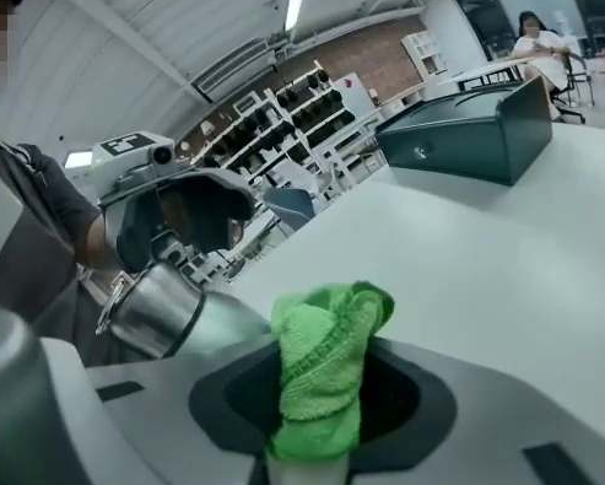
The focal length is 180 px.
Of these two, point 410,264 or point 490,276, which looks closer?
point 490,276

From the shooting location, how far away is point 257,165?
9.931ft

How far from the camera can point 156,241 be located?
0.17 metres

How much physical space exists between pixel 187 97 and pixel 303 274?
3957mm

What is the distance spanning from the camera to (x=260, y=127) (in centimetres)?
281.7

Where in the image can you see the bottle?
(167, 310)

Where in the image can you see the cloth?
[322,370]

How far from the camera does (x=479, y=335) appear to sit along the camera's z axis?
76mm

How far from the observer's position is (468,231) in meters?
0.13

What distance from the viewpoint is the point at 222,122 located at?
2.78 metres

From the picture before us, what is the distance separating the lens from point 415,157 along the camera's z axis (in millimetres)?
241

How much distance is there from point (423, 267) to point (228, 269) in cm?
376.2

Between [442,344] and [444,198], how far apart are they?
0.531 feet

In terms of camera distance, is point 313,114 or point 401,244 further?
point 313,114

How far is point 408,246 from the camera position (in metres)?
0.17

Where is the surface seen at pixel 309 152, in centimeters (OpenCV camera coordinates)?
(10.5, -156.1, 304.7)

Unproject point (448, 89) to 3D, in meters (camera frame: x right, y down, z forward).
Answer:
(3.161, -3.514, 2.669)

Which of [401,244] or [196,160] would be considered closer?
[401,244]

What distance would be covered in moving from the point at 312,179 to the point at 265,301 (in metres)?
1.90
